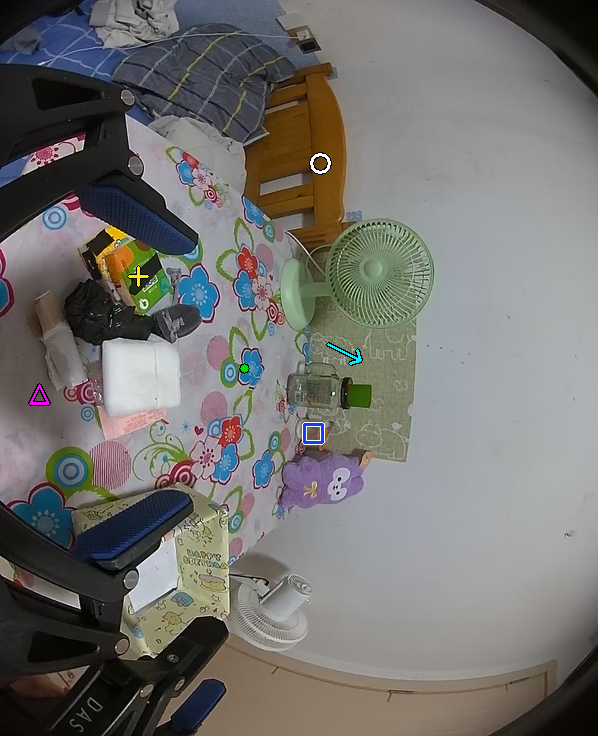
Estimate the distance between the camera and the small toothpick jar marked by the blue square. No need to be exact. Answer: It's about 27 inches away.
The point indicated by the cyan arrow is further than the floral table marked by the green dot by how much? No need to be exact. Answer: By about 9 inches.
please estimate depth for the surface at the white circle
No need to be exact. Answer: The surface at the white circle sits about 27 inches away.
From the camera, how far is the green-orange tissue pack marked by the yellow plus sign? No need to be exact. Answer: Its depth is about 10 inches.
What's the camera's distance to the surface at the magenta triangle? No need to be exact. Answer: That's 7 inches.
